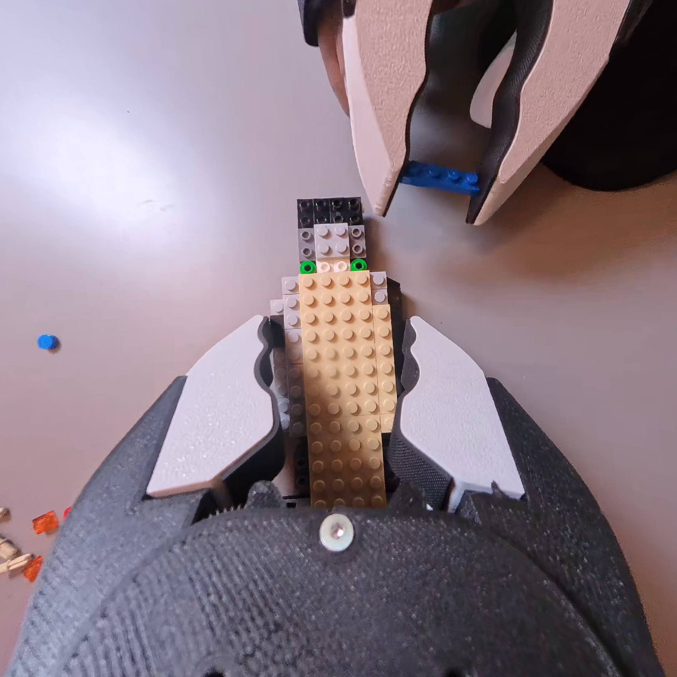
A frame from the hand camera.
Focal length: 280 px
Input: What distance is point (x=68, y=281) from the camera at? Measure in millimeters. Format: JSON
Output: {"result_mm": 154}
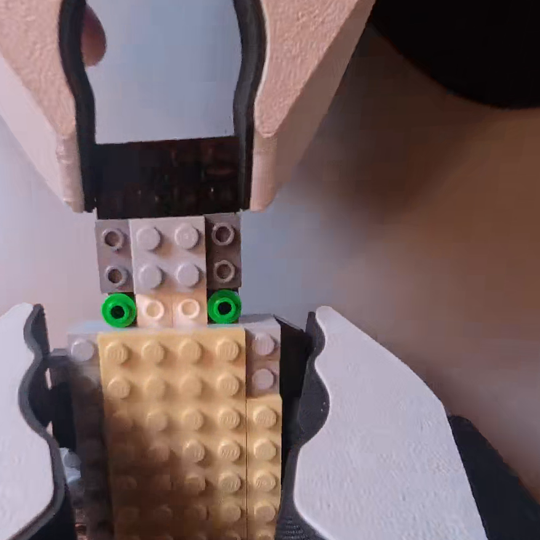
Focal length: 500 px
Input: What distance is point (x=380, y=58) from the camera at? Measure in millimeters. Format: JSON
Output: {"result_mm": 193}
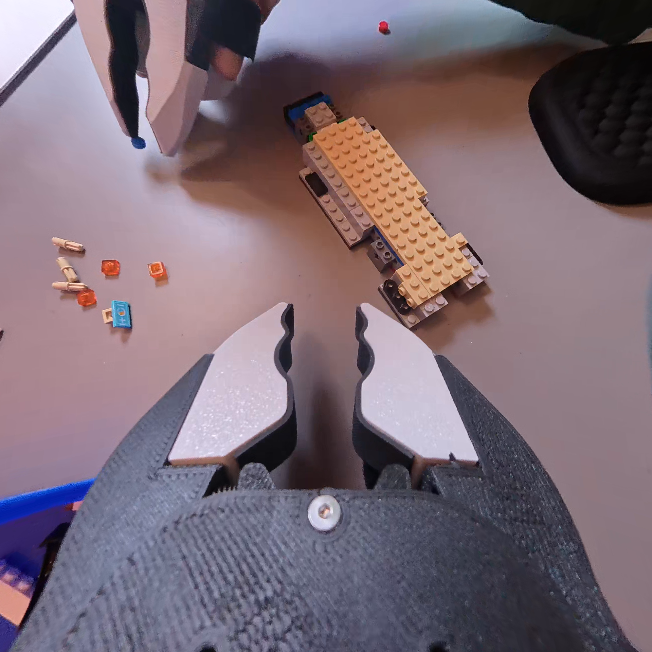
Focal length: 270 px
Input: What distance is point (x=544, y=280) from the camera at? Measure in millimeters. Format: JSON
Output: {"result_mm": 183}
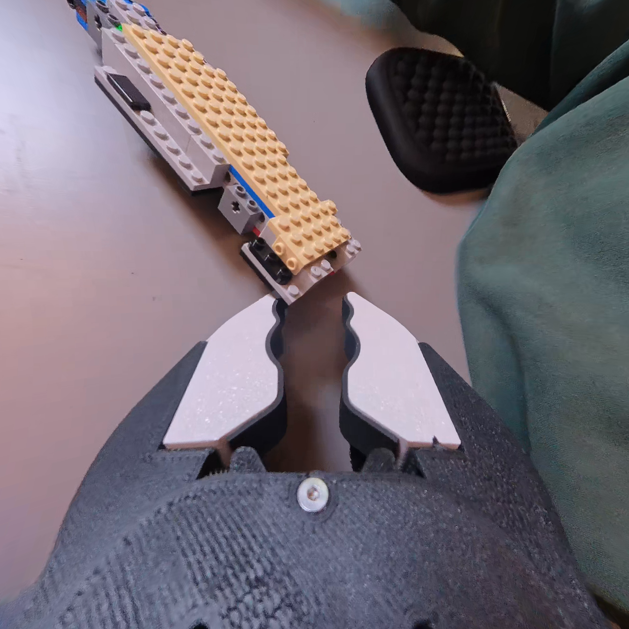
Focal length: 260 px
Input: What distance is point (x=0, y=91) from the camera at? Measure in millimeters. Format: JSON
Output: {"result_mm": 116}
